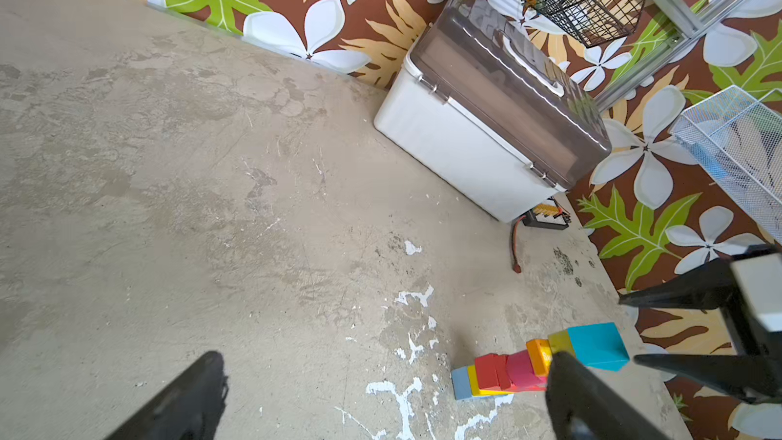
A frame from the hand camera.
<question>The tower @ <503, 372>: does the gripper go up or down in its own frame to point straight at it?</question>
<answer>down</answer>
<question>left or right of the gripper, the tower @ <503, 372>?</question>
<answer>right</answer>
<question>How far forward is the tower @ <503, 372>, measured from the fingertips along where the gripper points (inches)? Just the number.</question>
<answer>6.3</answer>
